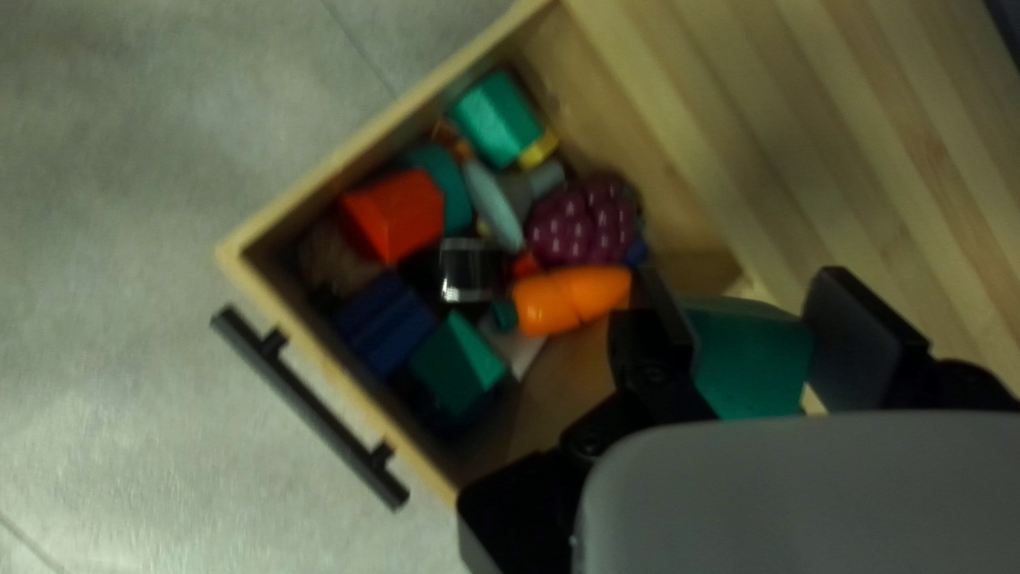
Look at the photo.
dist the black handle at (308,407) to the wooden cabinet at (849,138) in centimeters? Answer: 28.7
need width of the black cylinder
Give it in centimeters. Answer: 4.1
From where this photo was taken, how far away is the green wedge in centimeters? Answer: 29.3
How far does the green wedge at (457,364) sit from the red block at (393,216) in centimeters? Answer: 8.2
Tell me how wide the green wedge is. Give it in centimeters. Answer: 3.8
Any idea how far the orange carrot at (575,297) is from the black cylinder at (470,270) in centimeters? Answer: 6.0
The wooden cabinet is how far from the camera in centimeters? Answer: 26.6
Could you estimate how far the black handle is from the camera in centimeters? Answer: 27.3
